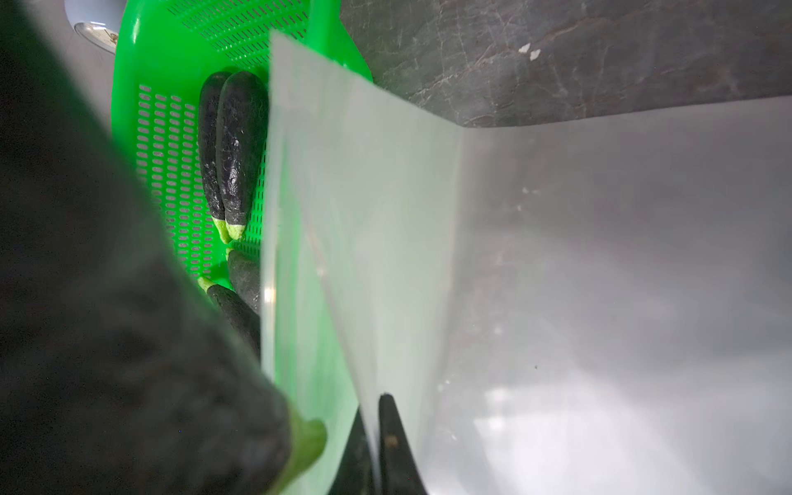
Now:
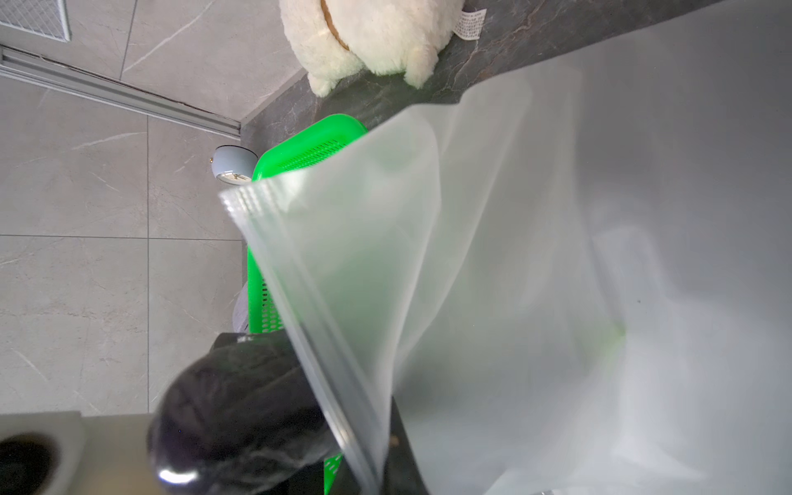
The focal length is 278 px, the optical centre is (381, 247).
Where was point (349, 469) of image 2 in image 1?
on the gripper
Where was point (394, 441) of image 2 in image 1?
on the gripper
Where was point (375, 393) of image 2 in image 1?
moved
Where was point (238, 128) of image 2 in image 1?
out of view
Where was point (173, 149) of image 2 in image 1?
out of view
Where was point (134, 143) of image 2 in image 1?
out of view
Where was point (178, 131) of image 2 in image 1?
out of view
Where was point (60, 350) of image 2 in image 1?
out of view
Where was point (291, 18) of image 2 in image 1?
out of view
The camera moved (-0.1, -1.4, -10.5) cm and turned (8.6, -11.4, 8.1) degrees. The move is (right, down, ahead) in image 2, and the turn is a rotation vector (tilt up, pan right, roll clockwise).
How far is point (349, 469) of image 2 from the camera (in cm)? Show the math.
Match in image 1: it moves with the camera, so can't triangulate
Depth by eye ≈ 6.4 cm
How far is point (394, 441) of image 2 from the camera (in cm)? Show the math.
Match in image 1: it moves with the camera, so can't triangulate
Depth by eye ≈ 7.1 cm
